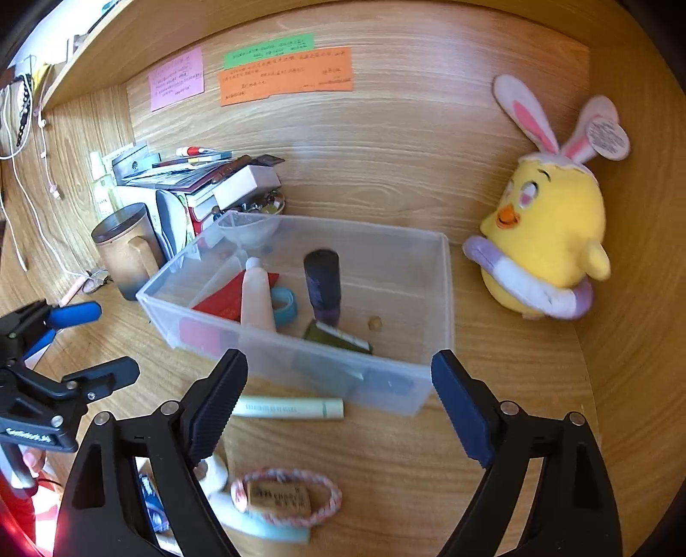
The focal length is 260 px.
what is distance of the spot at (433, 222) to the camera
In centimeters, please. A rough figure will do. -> 36 cm
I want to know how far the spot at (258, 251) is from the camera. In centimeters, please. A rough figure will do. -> 33 cm
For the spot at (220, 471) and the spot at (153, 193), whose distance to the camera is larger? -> The spot at (153, 193)
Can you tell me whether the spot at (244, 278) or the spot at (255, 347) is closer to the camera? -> The spot at (255, 347)
